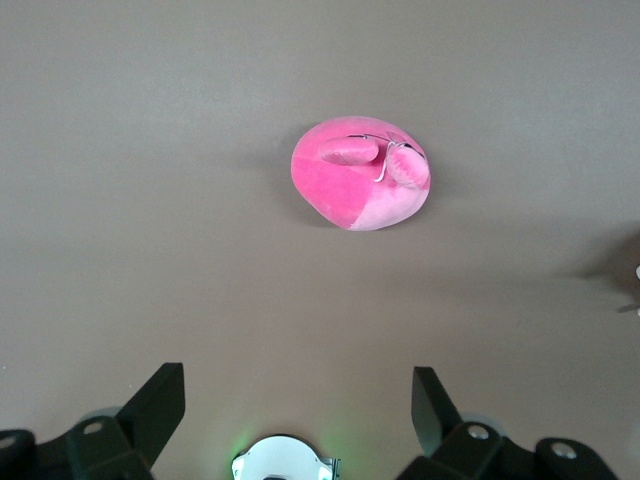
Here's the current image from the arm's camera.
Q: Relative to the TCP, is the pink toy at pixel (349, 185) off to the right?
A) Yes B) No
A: A) Yes
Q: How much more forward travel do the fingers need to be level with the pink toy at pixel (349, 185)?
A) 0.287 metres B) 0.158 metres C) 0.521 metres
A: A) 0.287 metres
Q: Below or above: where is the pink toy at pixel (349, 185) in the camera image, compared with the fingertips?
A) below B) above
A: B) above
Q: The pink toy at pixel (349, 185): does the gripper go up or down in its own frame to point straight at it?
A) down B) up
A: B) up
